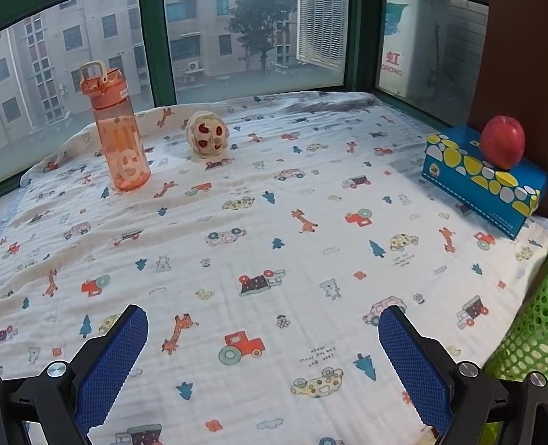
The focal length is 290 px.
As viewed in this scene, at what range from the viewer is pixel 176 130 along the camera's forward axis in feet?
2.138

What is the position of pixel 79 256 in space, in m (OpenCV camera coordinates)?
(-0.283, 0.049, 0.350)

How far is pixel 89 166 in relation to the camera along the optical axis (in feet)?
1.792

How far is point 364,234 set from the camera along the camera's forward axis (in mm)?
383

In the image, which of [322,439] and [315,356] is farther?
[315,356]

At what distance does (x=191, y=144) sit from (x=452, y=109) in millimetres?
1137

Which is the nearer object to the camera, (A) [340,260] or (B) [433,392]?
(B) [433,392]

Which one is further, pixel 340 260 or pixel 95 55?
pixel 95 55

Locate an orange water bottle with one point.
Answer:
(119, 130)

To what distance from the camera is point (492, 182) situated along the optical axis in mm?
353

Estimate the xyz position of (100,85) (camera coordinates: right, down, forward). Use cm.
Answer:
(-25.4, -20.5, 33.7)

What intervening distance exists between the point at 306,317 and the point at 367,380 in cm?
9.4

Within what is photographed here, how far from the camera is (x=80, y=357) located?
6.9 centimetres

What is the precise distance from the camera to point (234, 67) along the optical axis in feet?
2.268

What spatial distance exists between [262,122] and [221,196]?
31.0cm

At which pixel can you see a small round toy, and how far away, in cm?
[208, 135], 50.6 cm

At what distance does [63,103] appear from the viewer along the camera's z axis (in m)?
0.523

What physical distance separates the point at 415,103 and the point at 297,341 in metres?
0.838

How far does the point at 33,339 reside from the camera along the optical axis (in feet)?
0.800
